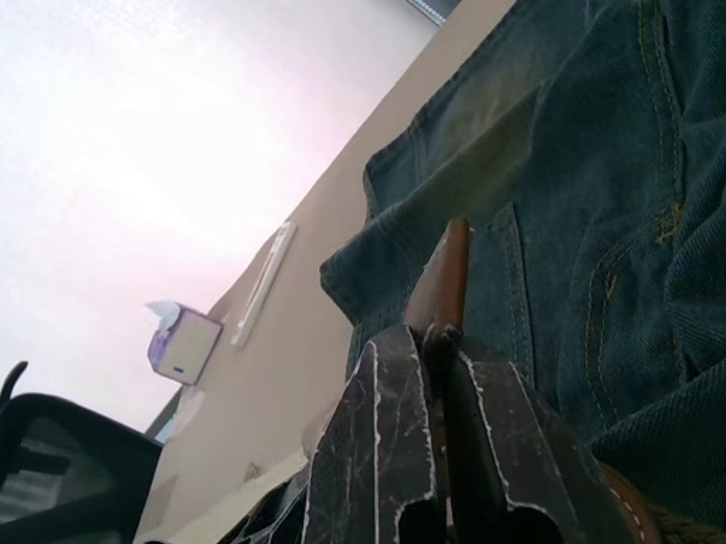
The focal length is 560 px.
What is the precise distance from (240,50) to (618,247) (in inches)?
28.38

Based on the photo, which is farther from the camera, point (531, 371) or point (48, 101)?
point (48, 101)

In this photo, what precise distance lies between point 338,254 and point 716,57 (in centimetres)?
27.8

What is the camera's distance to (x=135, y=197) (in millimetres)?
971

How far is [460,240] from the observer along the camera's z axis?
0.10m

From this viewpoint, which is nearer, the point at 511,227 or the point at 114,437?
the point at 511,227

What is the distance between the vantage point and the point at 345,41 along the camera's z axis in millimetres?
788

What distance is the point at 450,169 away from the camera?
14.57 inches

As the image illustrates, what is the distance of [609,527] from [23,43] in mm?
989

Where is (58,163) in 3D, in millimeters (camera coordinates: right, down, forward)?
(-503, -179, 944)

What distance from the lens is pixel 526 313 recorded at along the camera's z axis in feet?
0.81

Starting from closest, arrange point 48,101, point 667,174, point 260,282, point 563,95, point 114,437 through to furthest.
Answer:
point 667,174 < point 563,95 < point 260,282 < point 48,101 < point 114,437

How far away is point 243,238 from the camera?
100.4 cm

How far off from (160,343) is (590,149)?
0.68m

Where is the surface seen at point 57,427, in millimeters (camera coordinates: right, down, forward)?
(-582, 297, 1077)

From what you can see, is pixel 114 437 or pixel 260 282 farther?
pixel 114 437

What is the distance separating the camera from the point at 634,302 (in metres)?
0.19

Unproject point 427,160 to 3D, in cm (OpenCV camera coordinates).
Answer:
(5.0, -8.6, 43.2)

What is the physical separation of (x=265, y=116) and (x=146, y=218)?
30.5cm

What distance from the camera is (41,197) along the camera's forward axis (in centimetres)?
99.2

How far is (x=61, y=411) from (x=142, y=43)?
0.68 metres

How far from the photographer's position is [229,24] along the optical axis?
0.79 meters

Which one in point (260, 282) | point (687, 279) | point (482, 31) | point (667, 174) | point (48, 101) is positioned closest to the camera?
point (687, 279)
